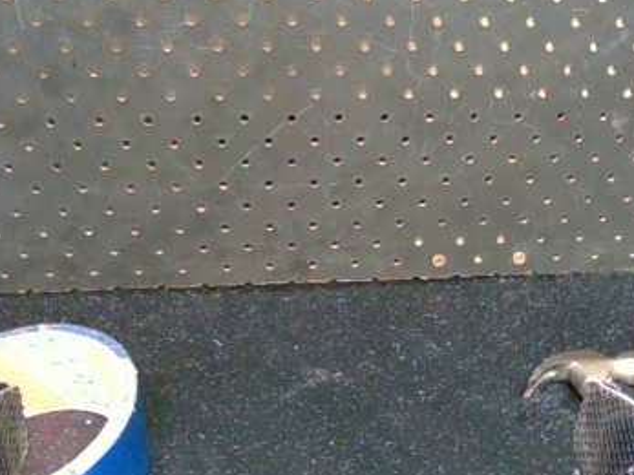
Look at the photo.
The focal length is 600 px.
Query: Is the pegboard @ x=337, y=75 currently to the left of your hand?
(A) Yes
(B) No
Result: B
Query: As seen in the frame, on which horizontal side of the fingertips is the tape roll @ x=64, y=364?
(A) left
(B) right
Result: A
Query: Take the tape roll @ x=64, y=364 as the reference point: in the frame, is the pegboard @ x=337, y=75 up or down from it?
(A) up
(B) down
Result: A
